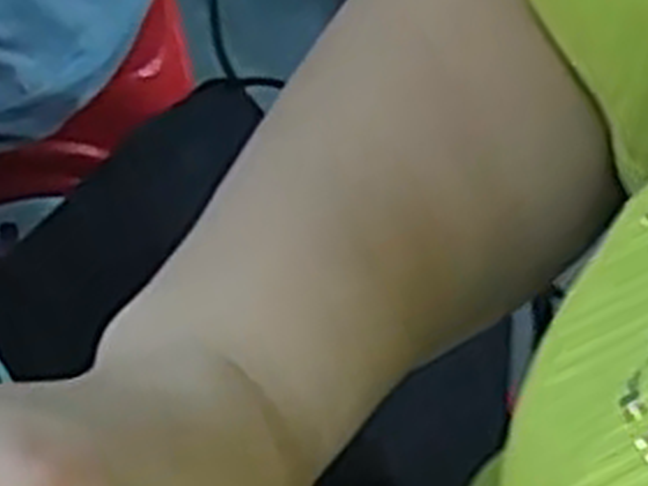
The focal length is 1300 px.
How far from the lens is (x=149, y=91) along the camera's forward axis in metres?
0.898

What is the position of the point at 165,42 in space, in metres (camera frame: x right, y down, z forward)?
(-0.107, -0.135, 0.877)

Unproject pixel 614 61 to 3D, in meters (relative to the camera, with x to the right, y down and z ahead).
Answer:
(0.066, -0.042, 0.319)

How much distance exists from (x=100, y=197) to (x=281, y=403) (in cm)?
46.5

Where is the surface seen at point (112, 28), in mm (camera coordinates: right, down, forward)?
(-124, -126, 757)

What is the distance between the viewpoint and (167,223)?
724mm

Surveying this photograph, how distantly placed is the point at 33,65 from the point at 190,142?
0.104 meters

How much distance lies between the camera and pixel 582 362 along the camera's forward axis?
246mm

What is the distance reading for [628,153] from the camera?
341 millimetres

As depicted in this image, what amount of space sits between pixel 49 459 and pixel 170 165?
0.520m

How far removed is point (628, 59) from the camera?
0.314 m

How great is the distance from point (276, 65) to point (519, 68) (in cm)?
129.1

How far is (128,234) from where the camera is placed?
719 millimetres

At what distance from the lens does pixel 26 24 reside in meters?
0.735

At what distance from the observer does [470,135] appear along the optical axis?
1.091ft

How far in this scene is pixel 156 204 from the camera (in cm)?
72.3
